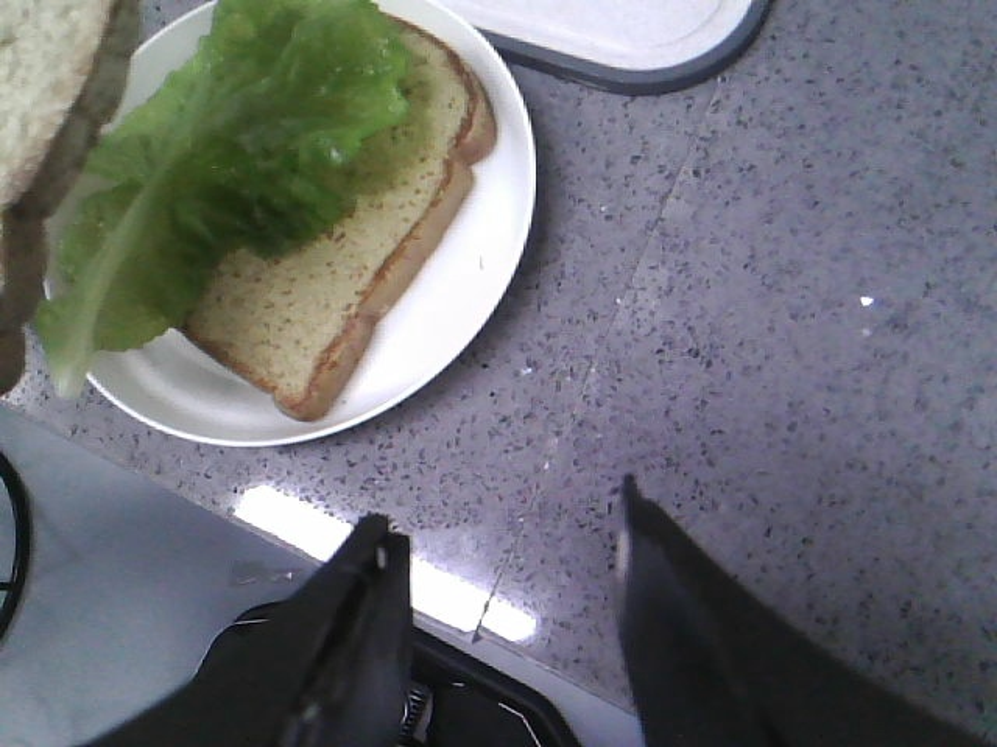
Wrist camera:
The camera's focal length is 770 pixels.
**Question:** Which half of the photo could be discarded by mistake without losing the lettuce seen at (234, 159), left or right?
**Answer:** right

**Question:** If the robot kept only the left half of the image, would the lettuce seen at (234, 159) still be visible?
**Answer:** yes

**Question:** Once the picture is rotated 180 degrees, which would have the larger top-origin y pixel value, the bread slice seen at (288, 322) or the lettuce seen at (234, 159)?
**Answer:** the lettuce

